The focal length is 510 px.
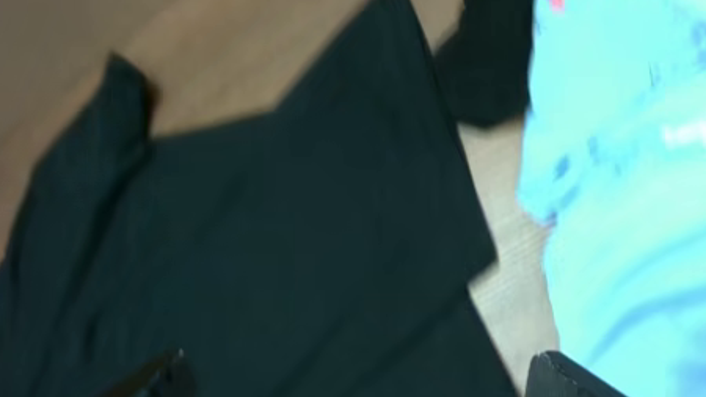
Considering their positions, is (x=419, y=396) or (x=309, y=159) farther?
(x=309, y=159)

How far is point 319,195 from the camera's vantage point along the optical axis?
47.7cm

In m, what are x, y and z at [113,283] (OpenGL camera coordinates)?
(-0.259, -0.092, -0.554)

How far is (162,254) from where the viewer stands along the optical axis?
1.757 ft

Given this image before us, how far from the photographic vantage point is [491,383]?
386 millimetres

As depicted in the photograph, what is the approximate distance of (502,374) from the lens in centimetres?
38.4

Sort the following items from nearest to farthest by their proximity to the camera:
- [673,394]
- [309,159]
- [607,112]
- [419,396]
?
[673,394]
[607,112]
[419,396]
[309,159]

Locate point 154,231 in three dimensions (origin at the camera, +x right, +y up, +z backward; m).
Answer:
(-0.211, -0.035, -0.545)

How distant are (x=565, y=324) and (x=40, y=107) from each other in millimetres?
674

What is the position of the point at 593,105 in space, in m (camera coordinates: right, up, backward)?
(0.183, 0.070, -0.382)

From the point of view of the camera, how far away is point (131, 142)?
568 mm

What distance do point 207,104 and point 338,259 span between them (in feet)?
0.777

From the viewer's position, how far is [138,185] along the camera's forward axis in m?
0.568

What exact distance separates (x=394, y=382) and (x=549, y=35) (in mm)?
306

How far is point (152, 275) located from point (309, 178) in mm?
202

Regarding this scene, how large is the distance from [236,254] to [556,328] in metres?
0.295

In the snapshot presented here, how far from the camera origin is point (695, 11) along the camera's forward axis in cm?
36.3

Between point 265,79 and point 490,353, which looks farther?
point 265,79

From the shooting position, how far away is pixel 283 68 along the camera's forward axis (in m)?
0.525

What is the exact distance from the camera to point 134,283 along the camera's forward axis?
0.544m

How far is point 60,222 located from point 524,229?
502mm

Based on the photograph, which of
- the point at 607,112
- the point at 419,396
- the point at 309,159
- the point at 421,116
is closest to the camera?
the point at 607,112

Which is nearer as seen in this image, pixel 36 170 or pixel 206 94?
pixel 206 94
